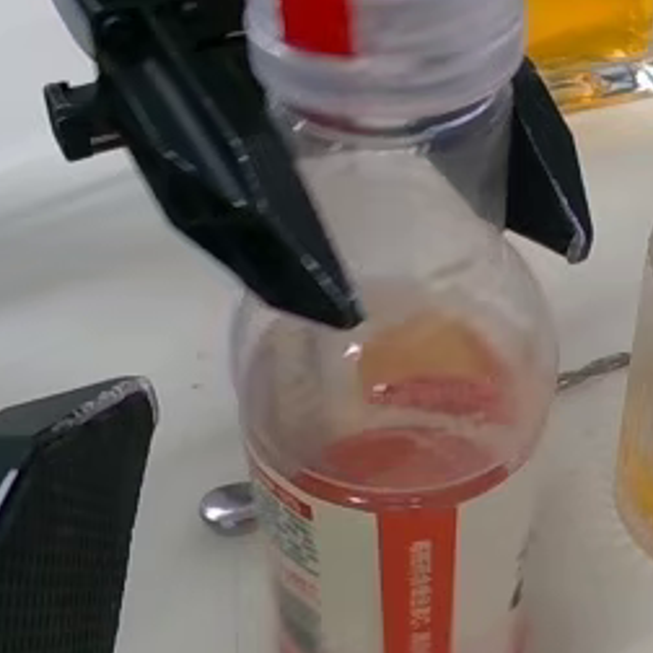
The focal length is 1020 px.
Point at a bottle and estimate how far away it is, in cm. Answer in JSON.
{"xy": [408, 185], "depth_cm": 14.8}
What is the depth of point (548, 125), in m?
0.200
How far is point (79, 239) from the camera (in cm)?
39.7
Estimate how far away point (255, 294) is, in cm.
16.9
